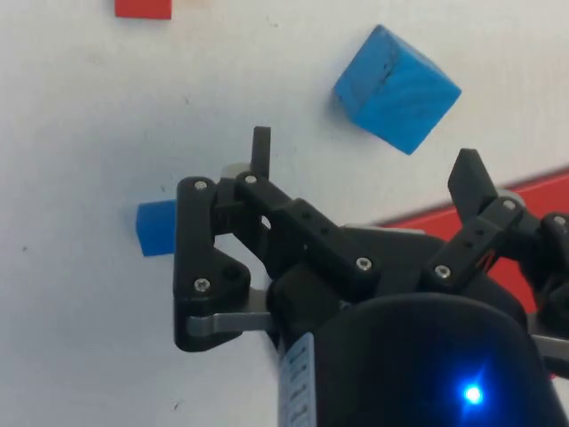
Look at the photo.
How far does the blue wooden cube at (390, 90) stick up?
As it sits, the blue wooden cube at (390, 90) is 5.3 cm tall.
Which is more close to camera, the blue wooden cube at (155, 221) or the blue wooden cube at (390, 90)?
In the depth comparison of the blue wooden cube at (155, 221) and the blue wooden cube at (390, 90), the closer one is the blue wooden cube at (390, 90).
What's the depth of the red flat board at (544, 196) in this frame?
In this image, the depth of the red flat board at (544, 196) is roughly 43.7 cm.
